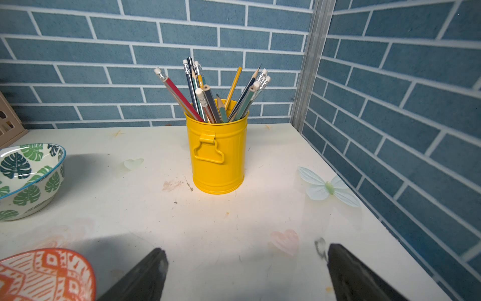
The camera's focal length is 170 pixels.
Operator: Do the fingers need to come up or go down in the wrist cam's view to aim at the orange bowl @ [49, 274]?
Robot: down
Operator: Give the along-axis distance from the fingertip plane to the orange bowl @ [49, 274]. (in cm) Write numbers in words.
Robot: two centimetres
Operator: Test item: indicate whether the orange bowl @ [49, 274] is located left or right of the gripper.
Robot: left
